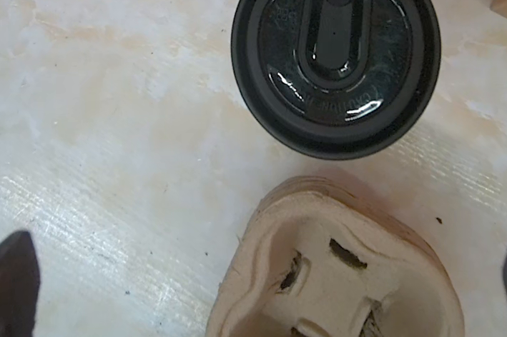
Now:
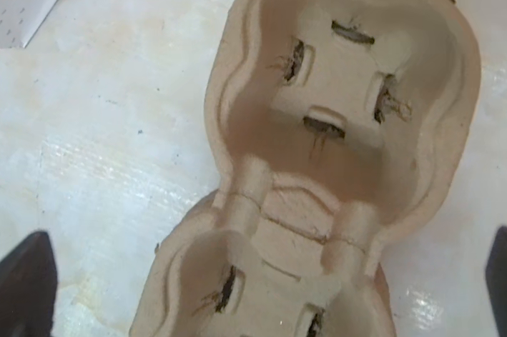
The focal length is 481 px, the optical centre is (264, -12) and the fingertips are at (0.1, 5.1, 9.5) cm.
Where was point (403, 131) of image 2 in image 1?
out of view
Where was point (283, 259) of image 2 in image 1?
out of view
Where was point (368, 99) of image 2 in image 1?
[354, 323]
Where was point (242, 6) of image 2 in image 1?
[255, 239]
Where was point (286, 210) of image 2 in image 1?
out of view
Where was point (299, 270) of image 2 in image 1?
out of view
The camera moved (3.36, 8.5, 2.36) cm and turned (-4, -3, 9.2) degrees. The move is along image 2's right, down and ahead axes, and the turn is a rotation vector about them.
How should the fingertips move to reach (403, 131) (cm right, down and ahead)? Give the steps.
Match in image 1: out of view, so can't triangulate
Depth by eye ~ 21.4 cm
Right of the camera ~ 6.2 cm
Down from the camera ~ 5.9 cm
Offset = (right, down, depth) - fingertips = (6.2, 5.9, 21.4) - (0.1, 5.1, 9.5) = (6.1, 0.8, 11.9) cm
Would the fingertips close on that exact spot? no
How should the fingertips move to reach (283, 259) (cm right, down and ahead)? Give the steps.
Match in image 1: out of view, so can't triangulate
Depth by eye ~ 20.2 cm
Right of the camera ~ 0.8 cm
Down from the camera ~ 10.7 cm
Offset = (right, down, depth) - fingertips = (0.8, 10.7, 20.2) - (0.1, 5.1, 9.5) = (0.7, 5.6, 10.7) cm
Would the fingertips close on that exact spot? no
